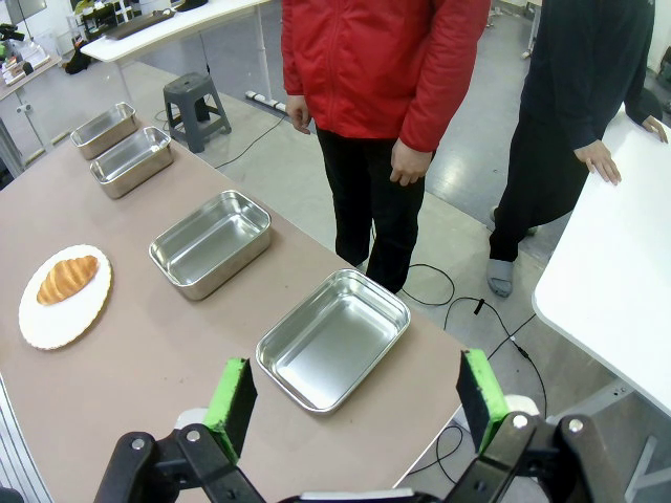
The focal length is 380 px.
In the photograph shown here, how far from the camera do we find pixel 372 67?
0.675 m

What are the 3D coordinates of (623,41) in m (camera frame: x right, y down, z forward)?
(0.633, -0.480, 0.560)

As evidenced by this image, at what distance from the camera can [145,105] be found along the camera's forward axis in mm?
2704

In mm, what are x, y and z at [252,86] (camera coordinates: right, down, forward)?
(-677, -1387, 2792)

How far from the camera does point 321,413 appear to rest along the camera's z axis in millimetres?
432

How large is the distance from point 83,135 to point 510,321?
5.492 feet

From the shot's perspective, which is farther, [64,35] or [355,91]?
[64,35]

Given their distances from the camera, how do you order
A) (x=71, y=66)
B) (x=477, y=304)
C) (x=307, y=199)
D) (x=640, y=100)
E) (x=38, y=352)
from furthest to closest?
(x=71, y=66), (x=307, y=199), (x=477, y=304), (x=640, y=100), (x=38, y=352)

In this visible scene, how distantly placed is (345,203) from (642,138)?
102.4cm

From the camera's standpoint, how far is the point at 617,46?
1.892ft

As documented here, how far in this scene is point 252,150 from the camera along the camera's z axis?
2.262 m

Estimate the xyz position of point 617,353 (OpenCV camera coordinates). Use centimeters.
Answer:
(44.4, 15.0, 47.1)

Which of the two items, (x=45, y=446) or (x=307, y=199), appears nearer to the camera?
(x=45, y=446)

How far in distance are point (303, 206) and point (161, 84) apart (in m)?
2.167

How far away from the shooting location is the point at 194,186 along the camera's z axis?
72.4 centimetres

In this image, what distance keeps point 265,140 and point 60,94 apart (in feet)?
9.419

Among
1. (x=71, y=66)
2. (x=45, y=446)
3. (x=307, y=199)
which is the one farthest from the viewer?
(x=71, y=66)

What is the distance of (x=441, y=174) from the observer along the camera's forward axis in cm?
205.6

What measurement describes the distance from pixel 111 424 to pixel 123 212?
1.433ft

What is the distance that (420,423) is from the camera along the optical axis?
0.440m

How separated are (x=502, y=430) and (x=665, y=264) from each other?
801 mm

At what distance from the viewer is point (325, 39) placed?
68.2cm

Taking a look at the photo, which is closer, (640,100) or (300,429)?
(300,429)
